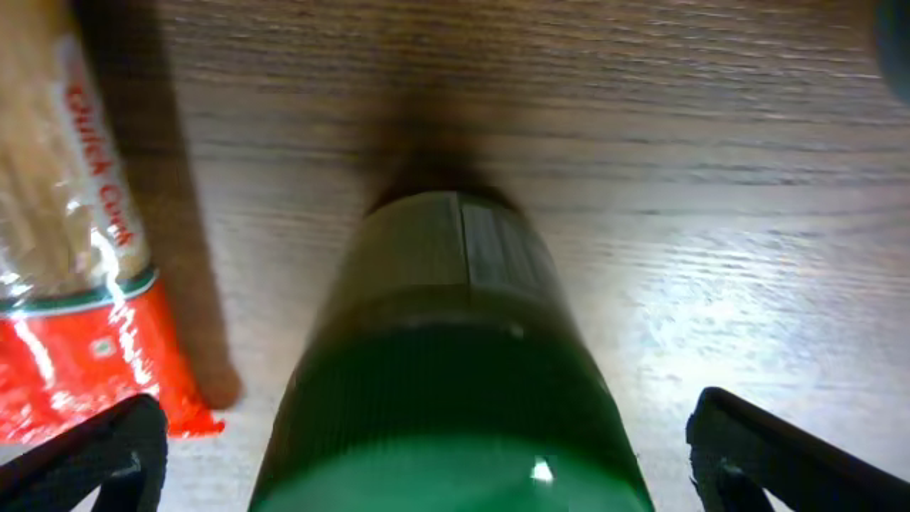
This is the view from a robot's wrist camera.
- Tell me how to nudge the arm so it's aiming right at the ungrasped green-lidded jar @ 455,343.
- Right 0 cm and up 3 cm.
- Tell me how to nudge the arm so it's aiming right at the pasta packet @ 84,285.
- Left 9 cm and up 2 cm.
- Determine the axial distance between the fingertips and the pasta packet @ 84,285.
- Approx. 3 cm.
- For this image, determine the depth of the ungrasped green-lidded jar @ 455,343.
- Approx. 7 cm.
